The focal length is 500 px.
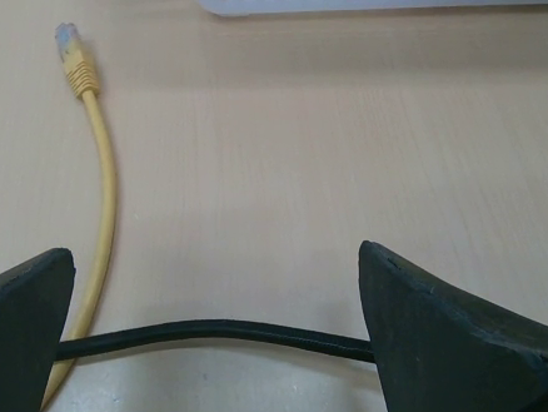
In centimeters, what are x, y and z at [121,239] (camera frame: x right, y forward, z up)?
(-6.4, 20.4, -1.4)

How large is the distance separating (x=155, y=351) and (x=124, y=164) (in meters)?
0.086

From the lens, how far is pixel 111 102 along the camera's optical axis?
0.237 m

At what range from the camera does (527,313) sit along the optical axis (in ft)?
0.634

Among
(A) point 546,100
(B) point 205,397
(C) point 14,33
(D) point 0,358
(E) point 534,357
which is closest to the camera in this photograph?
(E) point 534,357

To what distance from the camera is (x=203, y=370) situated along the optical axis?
18.1 cm

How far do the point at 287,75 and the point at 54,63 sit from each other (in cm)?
12.2

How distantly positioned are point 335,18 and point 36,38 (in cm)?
16.2

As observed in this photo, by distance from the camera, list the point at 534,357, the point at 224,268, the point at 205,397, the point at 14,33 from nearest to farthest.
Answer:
1. the point at 534,357
2. the point at 205,397
3. the point at 224,268
4. the point at 14,33

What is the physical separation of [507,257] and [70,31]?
0.231 metres

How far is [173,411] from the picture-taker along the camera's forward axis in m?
0.175

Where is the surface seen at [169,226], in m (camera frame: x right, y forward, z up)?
(-0.044, 0.207, -0.008)

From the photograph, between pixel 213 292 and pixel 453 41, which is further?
pixel 453 41

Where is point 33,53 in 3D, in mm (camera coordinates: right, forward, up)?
(-129, 252, 82)

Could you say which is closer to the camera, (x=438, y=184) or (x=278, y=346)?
(x=278, y=346)

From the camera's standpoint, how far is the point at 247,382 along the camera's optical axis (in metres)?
0.180

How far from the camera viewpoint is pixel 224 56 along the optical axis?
250 millimetres

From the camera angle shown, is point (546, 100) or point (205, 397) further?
point (546, 100)

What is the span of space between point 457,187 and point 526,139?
0.138 feet

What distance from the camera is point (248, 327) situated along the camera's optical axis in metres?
0.184

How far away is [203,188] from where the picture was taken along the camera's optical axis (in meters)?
0.215

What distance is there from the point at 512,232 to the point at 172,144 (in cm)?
15.0

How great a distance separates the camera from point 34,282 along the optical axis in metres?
0.117
